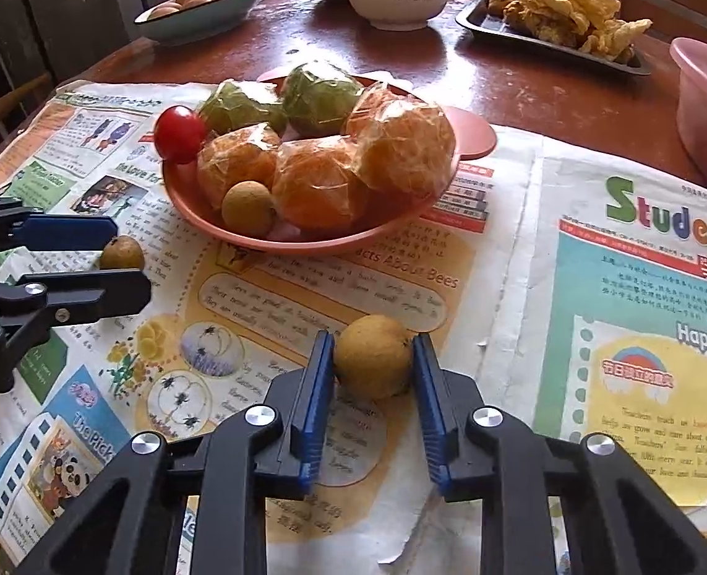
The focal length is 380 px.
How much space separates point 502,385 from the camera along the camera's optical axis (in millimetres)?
122

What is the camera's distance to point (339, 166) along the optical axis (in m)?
0.137

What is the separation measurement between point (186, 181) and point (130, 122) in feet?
0.515

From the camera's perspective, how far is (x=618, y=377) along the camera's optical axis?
0.380 ft

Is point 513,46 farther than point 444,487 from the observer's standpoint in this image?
Yes

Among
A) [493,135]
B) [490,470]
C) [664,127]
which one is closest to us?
[490,470]

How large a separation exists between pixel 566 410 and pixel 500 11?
0.462m

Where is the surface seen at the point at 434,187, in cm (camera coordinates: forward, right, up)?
(13.2, 2.9, 3.6)

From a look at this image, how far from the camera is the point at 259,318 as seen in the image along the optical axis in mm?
145

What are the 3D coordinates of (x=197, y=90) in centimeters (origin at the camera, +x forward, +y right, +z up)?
(25.9, -13.0, 15.5)

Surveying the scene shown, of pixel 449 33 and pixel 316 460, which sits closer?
pixel 316 460

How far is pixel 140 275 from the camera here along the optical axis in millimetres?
132

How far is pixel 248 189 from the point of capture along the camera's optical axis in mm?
147

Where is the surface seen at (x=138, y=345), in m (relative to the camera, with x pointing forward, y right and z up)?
(0.142, -0.091, -0.026)

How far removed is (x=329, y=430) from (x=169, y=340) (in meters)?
0.076

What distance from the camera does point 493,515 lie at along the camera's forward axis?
5.7cm

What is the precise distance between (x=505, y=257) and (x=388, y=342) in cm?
7.2

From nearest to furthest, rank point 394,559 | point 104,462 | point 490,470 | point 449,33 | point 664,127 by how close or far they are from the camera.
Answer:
point 490,470
point 394,559
point 104,462
point 664,127
point 449,33

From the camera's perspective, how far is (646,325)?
0.125 metres

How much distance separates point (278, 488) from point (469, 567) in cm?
7.0

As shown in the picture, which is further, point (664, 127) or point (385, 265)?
point (664, 127)

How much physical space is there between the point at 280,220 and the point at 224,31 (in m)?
0.400

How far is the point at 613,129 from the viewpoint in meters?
0.206
